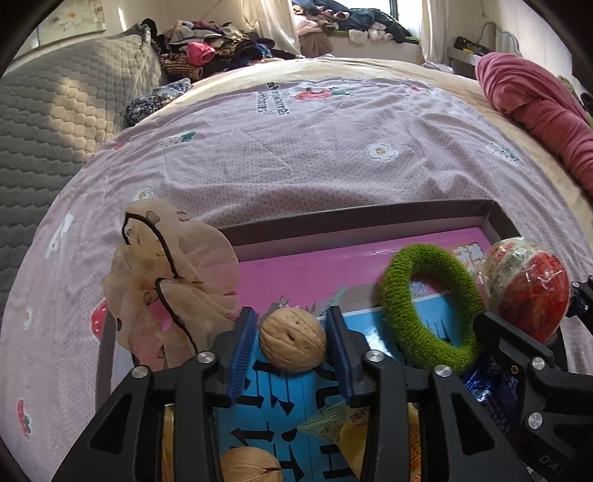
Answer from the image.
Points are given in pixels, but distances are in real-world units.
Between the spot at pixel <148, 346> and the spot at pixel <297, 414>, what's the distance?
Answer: 8.9 centimeters
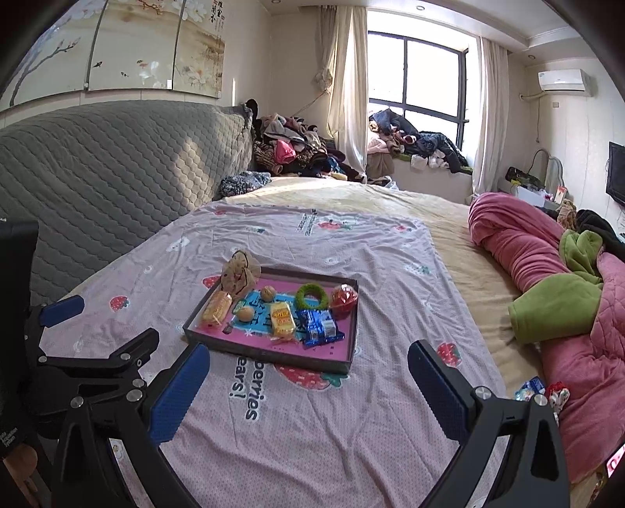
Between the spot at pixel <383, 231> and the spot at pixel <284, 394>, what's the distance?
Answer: 67.8 centimeters
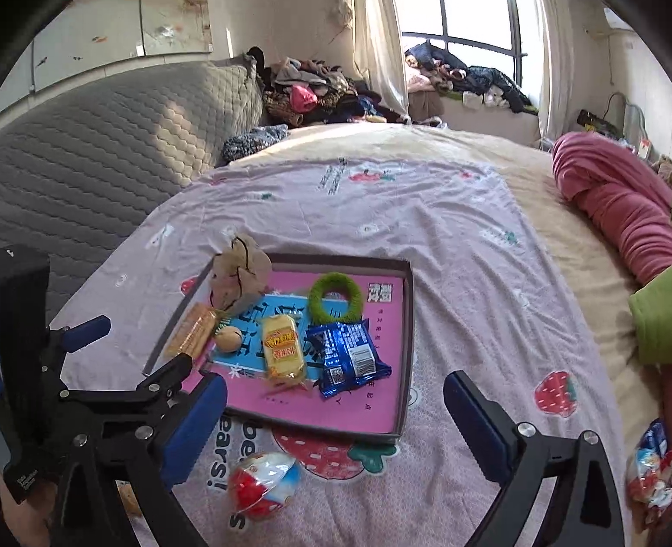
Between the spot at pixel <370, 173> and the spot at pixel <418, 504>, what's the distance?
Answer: 67.8 centimeters
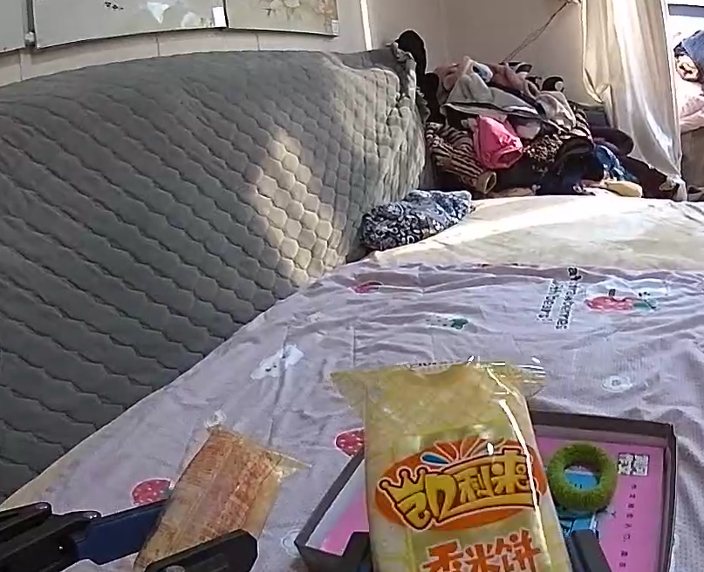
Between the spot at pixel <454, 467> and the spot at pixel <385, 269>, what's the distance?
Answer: 99.2 centimeters
